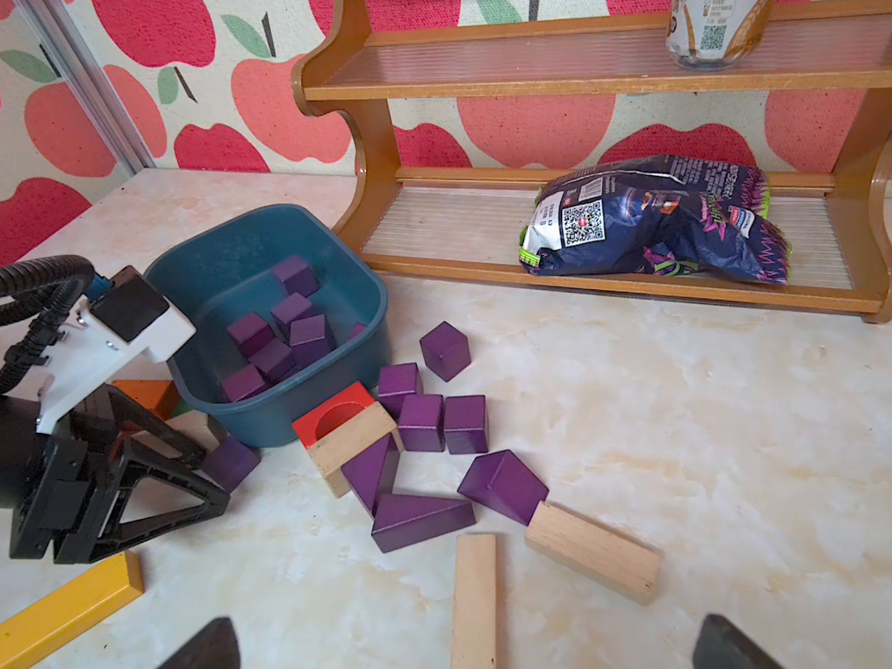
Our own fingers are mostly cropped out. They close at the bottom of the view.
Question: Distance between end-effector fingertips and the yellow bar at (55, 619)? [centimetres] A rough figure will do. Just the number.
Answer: 33

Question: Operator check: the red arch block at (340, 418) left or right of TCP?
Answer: left

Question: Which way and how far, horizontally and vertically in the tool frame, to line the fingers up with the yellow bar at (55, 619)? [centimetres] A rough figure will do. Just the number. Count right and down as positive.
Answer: -25, 17

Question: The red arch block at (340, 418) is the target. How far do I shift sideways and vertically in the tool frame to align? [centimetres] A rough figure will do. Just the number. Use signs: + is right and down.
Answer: -9, 10

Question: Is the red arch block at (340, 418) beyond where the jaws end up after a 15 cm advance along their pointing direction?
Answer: Yes

